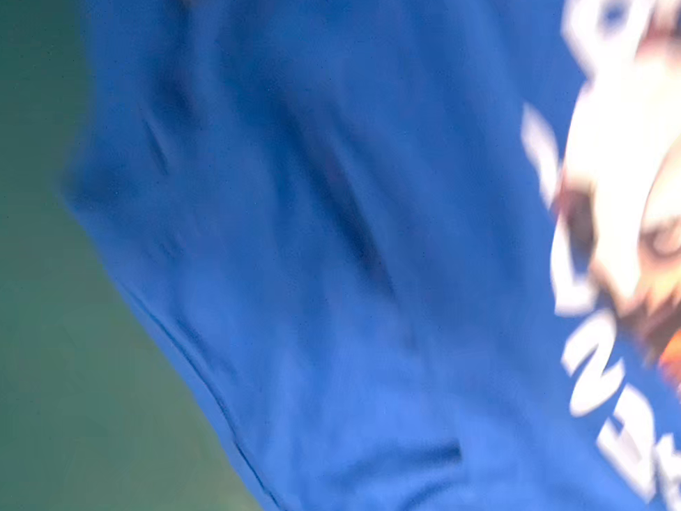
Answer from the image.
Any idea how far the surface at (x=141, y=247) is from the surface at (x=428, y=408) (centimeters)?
10.7 centimeters
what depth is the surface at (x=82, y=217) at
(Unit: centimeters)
18.2 centimeters
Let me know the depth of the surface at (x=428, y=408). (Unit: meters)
0.159 meters
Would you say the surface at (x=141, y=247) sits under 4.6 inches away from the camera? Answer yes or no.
no
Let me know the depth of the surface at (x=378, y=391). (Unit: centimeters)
16.1 centimeters
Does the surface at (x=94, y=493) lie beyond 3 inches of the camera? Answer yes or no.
yes
